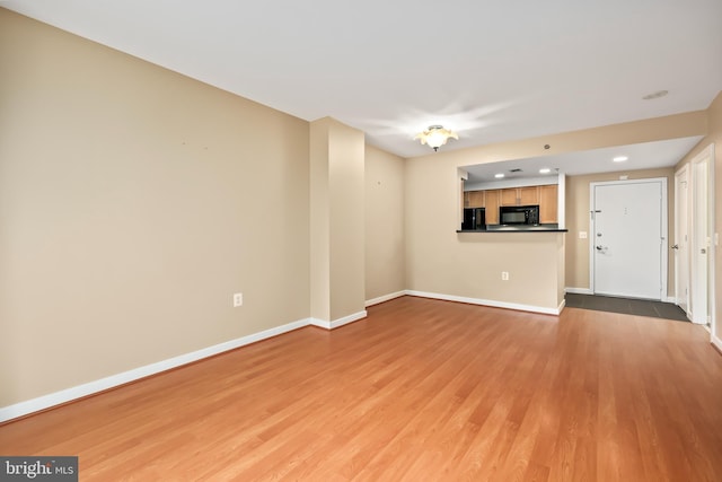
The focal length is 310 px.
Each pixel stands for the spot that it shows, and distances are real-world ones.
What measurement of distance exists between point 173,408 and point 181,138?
2077mm

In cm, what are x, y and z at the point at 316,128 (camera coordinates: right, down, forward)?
(-54, -136, 370)

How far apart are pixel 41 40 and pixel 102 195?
39.5 inches

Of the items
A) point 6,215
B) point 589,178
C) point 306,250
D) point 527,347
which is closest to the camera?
point 6,215

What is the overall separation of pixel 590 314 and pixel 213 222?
4.89 meters

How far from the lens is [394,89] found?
2865 millimetres

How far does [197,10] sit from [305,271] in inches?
102

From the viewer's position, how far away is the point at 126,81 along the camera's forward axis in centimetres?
231

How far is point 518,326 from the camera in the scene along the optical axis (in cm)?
372

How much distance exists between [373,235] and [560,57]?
3.10m

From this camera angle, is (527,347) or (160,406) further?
(527,347)

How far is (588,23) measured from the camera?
1951 millimetres

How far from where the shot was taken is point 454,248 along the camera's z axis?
5.05 metres

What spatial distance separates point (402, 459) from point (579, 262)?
578cm

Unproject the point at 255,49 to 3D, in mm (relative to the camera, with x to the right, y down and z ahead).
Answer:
(-775, -1409, 2256)

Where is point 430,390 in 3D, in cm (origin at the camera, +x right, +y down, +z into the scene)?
(51, 109, 226)

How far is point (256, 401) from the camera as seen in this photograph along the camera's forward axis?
2104mm

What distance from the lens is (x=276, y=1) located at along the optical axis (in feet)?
5.87

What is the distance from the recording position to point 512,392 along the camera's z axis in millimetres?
2221

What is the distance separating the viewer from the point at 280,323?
346 centimetres

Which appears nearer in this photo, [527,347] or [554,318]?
[527,347]

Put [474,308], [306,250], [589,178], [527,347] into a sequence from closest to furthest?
1. [527,347]
2. [306,250]
3. [474,308]
4. [589,178]

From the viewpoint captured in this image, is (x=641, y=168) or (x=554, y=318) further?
(x=641, y=168)
